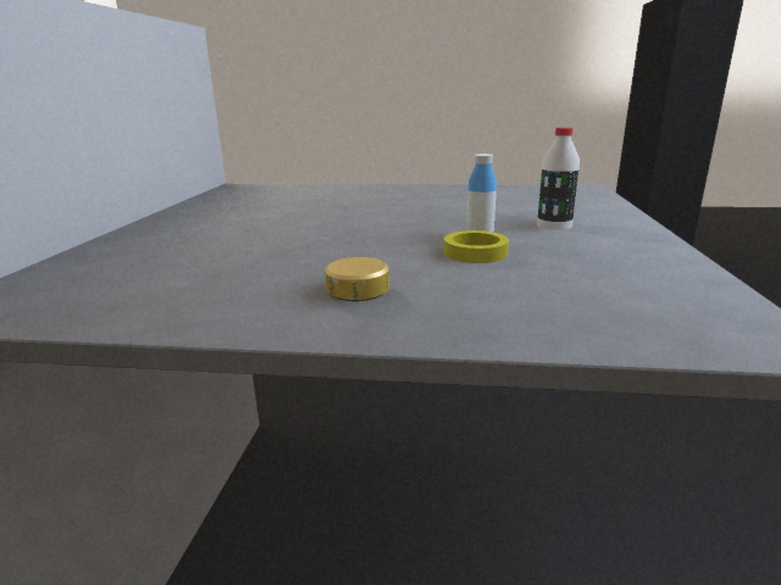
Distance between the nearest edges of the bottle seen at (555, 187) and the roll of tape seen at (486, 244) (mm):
160 mm
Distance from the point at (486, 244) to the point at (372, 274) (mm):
287 mm
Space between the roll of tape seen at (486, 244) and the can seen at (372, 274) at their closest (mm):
147 mm
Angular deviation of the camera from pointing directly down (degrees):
68 degrees
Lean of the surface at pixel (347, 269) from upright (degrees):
89 degrees
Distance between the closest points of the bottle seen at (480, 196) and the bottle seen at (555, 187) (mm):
119 mm
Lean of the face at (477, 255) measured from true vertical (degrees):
1 degree
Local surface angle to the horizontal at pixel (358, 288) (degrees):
90 degrees
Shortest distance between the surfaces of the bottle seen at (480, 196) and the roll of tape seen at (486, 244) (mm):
16 mm
